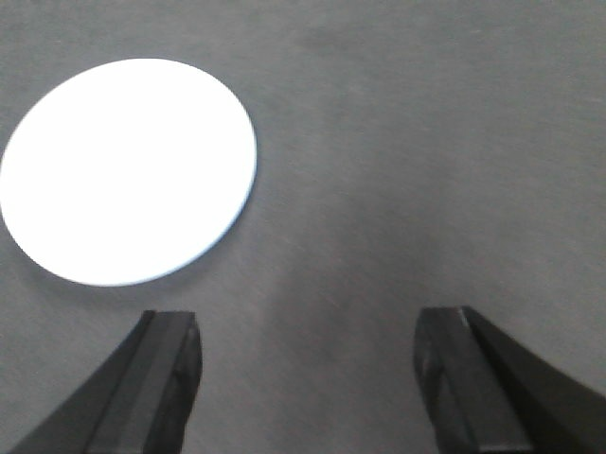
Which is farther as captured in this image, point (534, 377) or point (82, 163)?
point (82, 163)

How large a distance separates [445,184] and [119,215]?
9.20 inches

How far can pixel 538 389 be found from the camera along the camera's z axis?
79mm

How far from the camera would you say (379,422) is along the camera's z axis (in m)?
0.28

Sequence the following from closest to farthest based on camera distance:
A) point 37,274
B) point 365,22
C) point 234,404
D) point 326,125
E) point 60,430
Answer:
point 60,430 < point 234,404 < point 37,274 < point 326,125 < point 365,22

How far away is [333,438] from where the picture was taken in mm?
274

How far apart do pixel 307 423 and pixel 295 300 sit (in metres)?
0.07

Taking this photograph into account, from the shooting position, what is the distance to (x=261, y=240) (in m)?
0.33

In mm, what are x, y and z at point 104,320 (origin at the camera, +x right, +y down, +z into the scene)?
(-127, 70, 304)

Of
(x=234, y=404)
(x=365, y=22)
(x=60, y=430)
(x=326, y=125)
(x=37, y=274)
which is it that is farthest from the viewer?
(x=365, y=22)

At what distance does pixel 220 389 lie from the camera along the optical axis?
286 mm

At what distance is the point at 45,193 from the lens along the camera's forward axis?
34.1cm

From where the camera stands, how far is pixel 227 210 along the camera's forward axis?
12.91 inches

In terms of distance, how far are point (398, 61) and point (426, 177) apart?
4.39 inches

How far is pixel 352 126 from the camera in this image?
1.203 feet

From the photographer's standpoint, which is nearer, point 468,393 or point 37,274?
point 468,393

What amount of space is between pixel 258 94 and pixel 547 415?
1.122 feet

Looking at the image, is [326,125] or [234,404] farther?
[326,125]

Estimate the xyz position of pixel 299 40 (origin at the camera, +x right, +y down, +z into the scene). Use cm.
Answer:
(-0.2, -14.8, 40.6)

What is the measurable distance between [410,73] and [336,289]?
0.640ft

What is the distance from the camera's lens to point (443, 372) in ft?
0.30

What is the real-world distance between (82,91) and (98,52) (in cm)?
4.8

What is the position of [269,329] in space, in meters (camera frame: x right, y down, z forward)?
(-0.021, 0.076, 0.300)
